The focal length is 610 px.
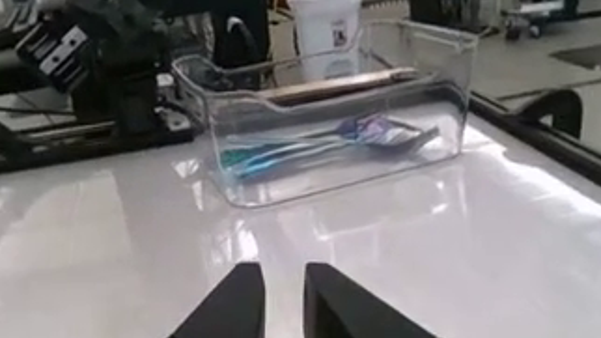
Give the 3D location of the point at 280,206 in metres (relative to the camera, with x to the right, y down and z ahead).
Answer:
(-0.020, 0.034, 0.551)

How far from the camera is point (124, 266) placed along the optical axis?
0.466m

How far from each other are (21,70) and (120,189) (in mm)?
627

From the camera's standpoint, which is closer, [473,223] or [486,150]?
[473,223]

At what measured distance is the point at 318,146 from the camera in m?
0.628

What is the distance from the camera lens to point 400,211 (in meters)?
0.522

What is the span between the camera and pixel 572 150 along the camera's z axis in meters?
0.576

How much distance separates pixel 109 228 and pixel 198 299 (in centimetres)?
16.7

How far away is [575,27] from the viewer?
15.318ft

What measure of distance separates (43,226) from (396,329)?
536 mm

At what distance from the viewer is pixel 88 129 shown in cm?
74.4

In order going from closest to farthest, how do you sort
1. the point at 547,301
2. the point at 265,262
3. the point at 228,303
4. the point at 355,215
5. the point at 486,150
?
the point at 228,303
the point at 547,301
the point at 265,262
the point at 355,215
the point at 486,150

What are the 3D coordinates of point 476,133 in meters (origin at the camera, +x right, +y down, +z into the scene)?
(0.189, -0.038, 0.682)

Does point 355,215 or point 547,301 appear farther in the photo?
point 355,215

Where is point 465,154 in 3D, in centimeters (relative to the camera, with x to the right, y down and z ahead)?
(16.5, -1.5, 63.2)

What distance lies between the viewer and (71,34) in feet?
1.727

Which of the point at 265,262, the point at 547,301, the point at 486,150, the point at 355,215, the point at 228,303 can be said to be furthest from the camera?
the point at 486,150

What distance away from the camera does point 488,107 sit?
2.345ft

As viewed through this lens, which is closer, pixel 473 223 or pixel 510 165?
pixel 473 223

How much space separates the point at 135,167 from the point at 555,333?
1.587 ft

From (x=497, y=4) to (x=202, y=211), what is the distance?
4.759 m

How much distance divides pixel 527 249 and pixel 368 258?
0.364 feet

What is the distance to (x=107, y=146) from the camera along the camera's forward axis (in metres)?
0.714
